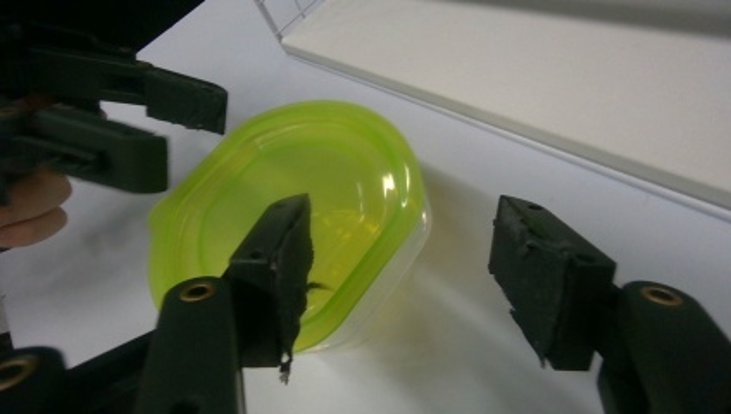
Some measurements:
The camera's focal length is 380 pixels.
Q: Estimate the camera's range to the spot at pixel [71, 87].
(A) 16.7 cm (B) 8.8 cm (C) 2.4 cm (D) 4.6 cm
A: (A)
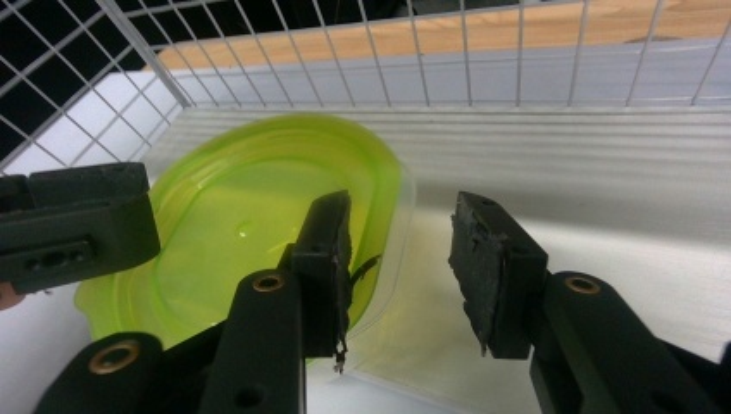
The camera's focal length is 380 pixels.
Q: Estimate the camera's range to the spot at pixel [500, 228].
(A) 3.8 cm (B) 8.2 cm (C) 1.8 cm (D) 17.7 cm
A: (B)
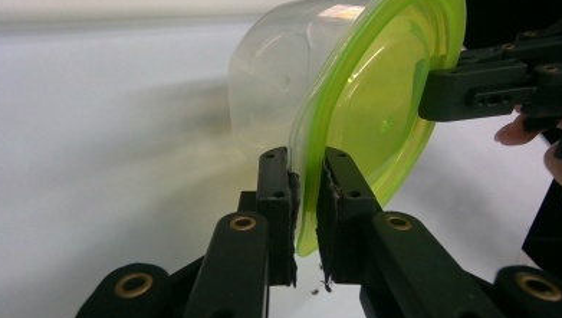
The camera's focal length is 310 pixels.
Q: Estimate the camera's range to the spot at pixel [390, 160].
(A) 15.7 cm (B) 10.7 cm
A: (A)
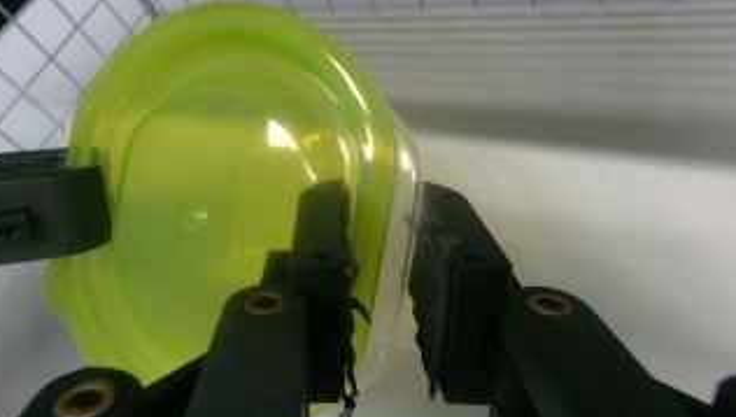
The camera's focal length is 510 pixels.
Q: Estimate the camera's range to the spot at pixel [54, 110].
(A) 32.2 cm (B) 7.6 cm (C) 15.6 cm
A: (A)
